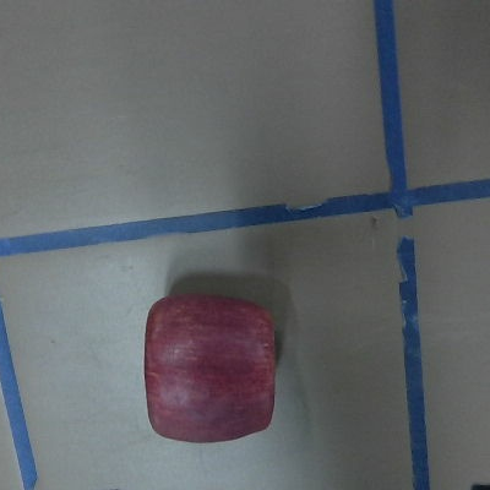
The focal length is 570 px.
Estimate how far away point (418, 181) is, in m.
0.31
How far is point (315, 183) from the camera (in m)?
0.31
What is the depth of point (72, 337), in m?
0.33
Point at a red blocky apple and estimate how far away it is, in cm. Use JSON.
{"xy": [208, 343], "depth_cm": 27.1}
